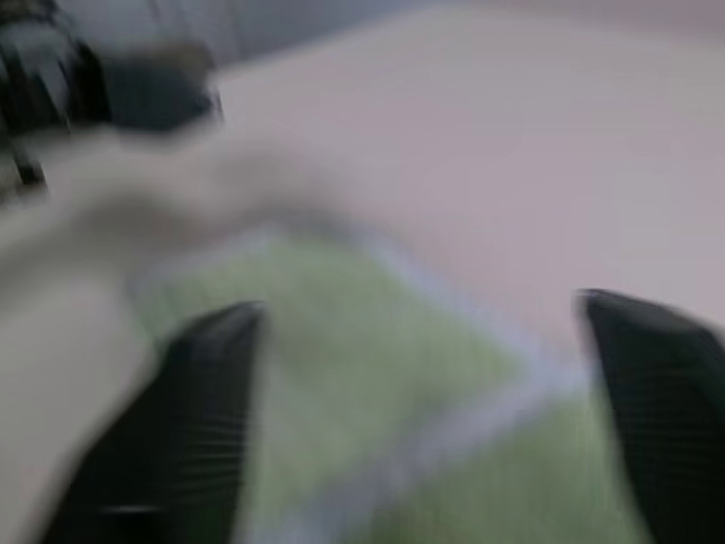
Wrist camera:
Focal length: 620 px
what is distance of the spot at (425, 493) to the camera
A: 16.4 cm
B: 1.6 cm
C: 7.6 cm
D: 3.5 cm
A
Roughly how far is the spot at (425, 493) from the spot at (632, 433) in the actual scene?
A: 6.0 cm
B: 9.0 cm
B
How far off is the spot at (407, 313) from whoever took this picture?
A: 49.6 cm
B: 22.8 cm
B
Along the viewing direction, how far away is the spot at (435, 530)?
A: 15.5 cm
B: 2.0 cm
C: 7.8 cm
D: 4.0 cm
A
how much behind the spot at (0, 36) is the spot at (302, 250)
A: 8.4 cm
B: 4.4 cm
A
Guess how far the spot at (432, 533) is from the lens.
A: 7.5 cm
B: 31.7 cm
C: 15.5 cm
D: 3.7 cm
C
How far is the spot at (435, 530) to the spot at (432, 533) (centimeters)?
0.1 cm
